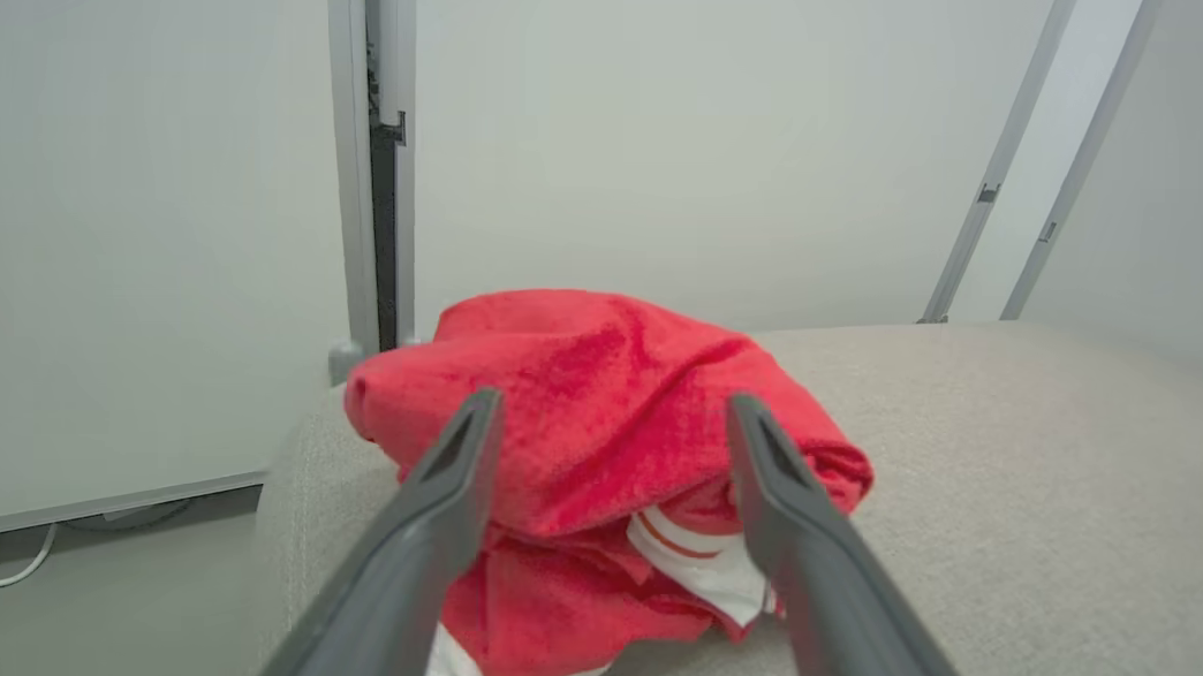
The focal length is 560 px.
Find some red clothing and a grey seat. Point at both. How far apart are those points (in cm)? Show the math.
Red clothing: at (600, 347), depth ≈ 18.9 cm
Grey seat: at (1037, 485), depth ≈ 36.7 cm
Gap in the image plane ≈ 29.7 cm
Depth gap = 36.7 − 18.9 = 17.8 cm
Total distance = √(gap in the image plane² + depth gap²) = √(29.7² + 17.8²) = 34.6 cm
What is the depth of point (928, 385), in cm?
48.6
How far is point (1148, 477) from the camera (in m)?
0.396
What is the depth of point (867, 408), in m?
0.430
